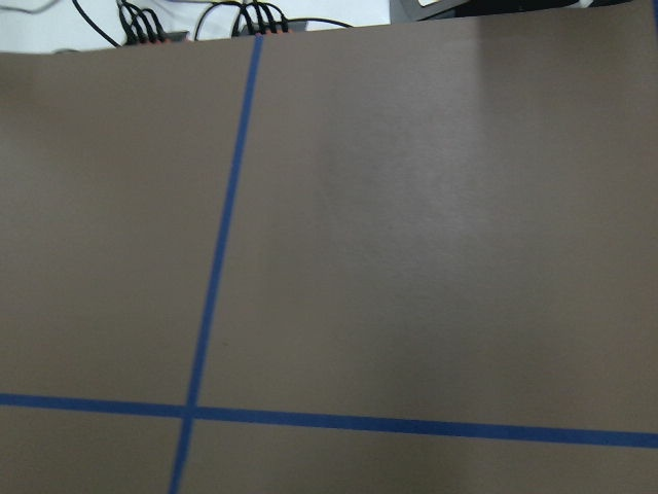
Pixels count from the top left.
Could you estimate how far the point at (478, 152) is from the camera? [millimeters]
around 432 millimeters
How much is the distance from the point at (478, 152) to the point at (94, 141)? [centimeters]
around 39.6 centimeters
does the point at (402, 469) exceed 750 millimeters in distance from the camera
no
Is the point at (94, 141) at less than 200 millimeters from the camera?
no
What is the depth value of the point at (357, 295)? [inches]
around 15.9 inches
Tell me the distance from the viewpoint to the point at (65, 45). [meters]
around 0.717 meters
